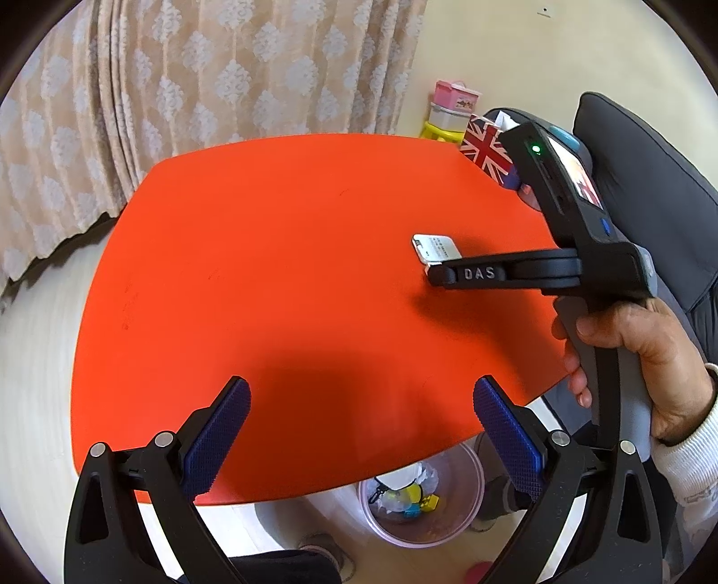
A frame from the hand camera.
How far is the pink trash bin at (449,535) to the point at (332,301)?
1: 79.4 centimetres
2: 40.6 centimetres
2
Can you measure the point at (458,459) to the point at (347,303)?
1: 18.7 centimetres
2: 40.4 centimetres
2
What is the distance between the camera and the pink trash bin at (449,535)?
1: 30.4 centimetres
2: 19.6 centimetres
1
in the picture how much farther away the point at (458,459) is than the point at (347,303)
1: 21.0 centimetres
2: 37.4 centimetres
1
